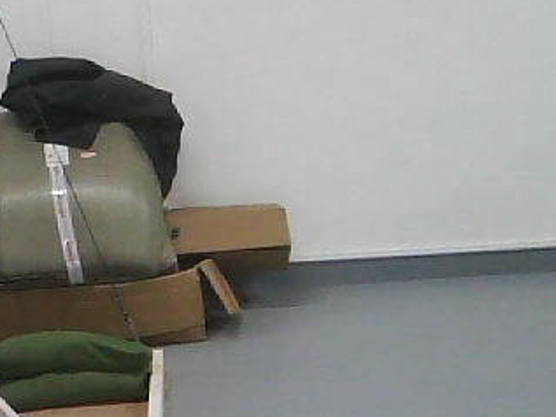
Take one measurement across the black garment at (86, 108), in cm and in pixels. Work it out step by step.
Actual size: about 61.0 cm
Edges: (10, 75), (178, 149)
Apparent size = sqrt((178 - 10)^2 + (149 - 75)^2) = 184 px
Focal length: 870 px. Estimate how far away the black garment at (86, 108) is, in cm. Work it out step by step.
Depth = focal length * actual size / apparent size = 870 * 61.0 / 184 = 288.4 cm
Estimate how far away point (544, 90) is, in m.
3.325
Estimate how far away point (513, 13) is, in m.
3.215
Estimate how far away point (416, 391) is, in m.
2.486
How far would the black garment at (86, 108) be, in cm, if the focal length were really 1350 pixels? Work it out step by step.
Depth = focal length * actual size / apparent size = 1350 * 61.0 / 184 = 447.6 cm
